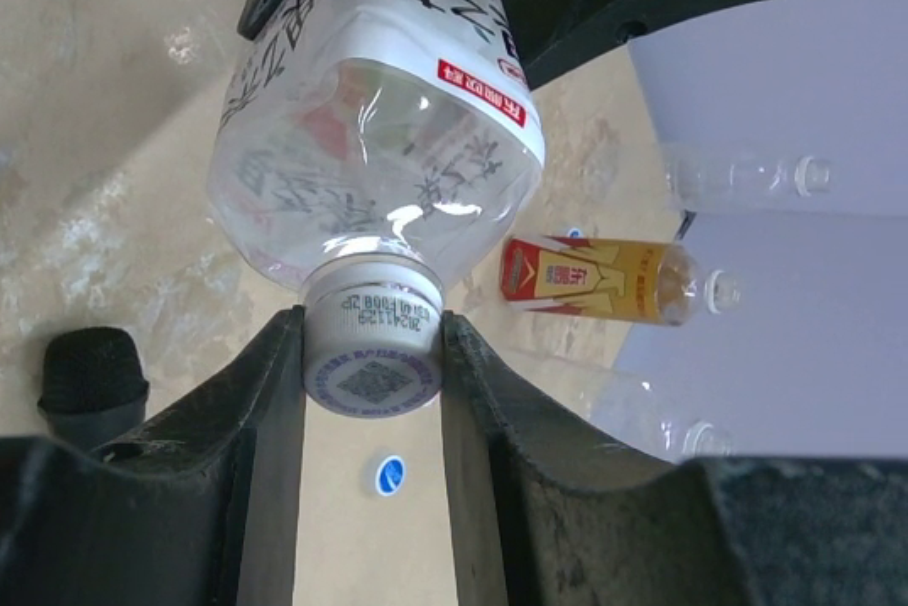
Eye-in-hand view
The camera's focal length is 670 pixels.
Suppose the picture is reflected across a vertical line. Would the bottle located at column 643, row 281 then sit to the right or left of the cap located at column 372, row 330?
=> left
Someone says the bottle located at column 643, row 281 is farther from the camera than the cap located at column 372, row 330. Are they right?
=> yes
In a left-right flipped copy of this picture, which side would the cap located at column 372, row 330 be on relative to the bottle located at column 643, row 281, left or right?
=> right
